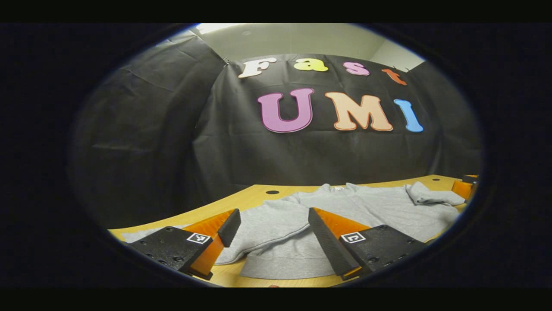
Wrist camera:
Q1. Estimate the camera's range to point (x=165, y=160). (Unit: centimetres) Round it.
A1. Around 53cm.

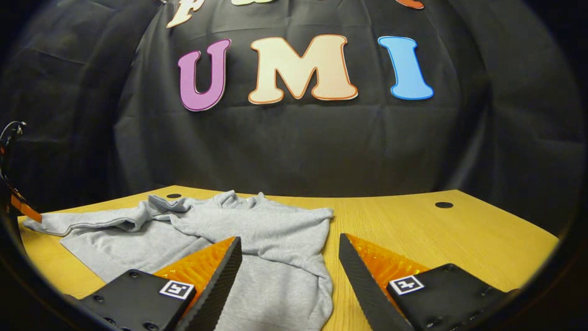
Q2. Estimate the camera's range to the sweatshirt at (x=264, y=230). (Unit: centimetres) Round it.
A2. Around 38cm.

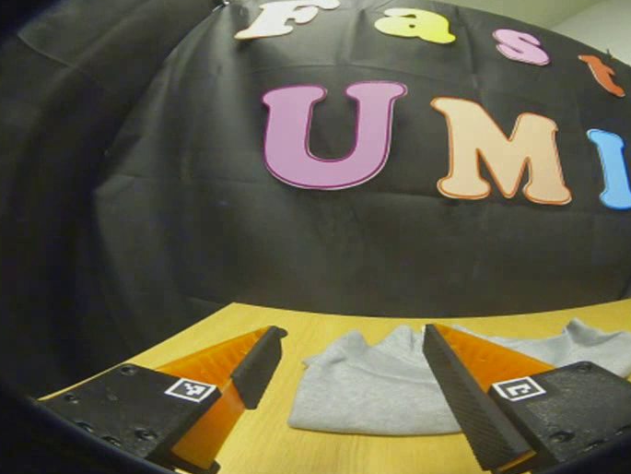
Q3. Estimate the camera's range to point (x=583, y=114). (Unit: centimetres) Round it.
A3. Around 52cm.

